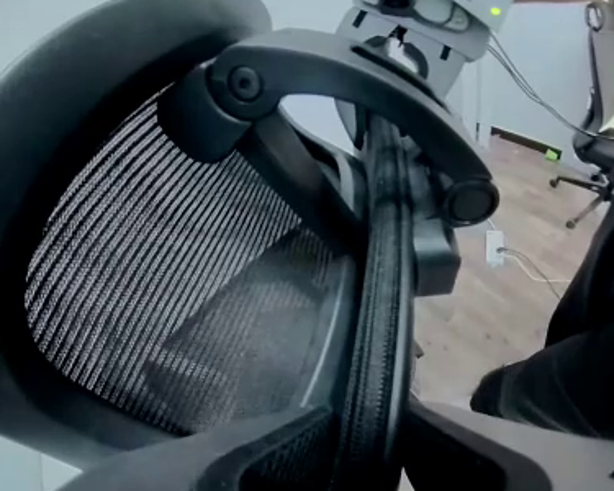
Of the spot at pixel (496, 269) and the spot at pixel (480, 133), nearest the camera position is the spot at pixel (496, 269).
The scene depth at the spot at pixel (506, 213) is 1.21m.
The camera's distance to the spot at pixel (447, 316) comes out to 0.99m.
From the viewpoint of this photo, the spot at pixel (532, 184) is 1.27m away.
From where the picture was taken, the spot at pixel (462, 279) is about 1.08m away.
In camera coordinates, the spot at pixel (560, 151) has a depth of 1.28m.
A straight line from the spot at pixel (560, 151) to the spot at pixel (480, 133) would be 0.67m long.
